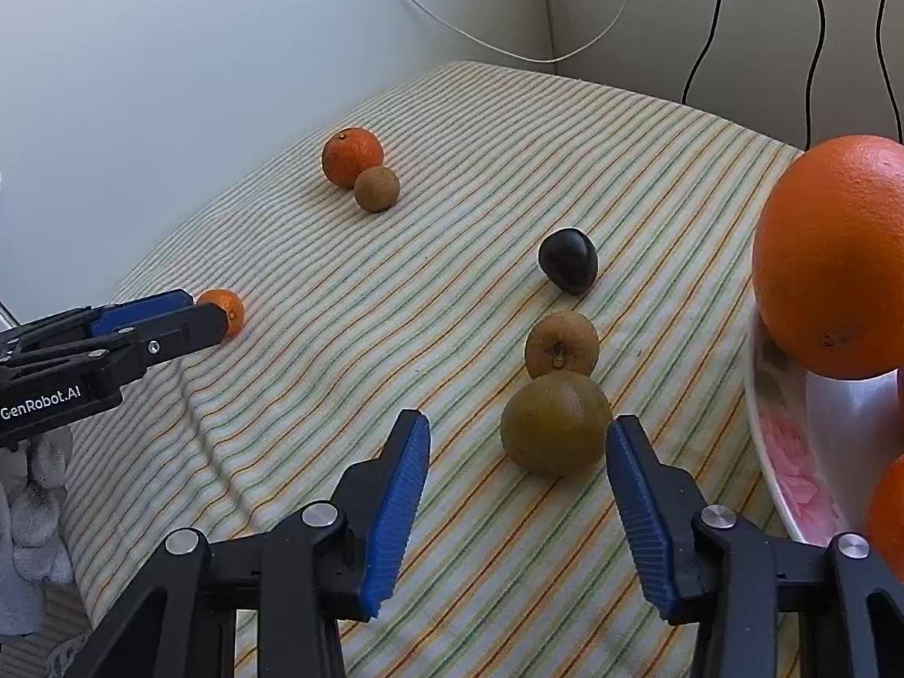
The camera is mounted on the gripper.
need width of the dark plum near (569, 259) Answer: 2.6 cm
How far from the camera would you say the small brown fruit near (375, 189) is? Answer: 24.8 cm
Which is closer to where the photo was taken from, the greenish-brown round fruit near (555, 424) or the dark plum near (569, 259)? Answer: The greenish-brown round fruit
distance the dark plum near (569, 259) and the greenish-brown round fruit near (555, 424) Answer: 7.4 cm
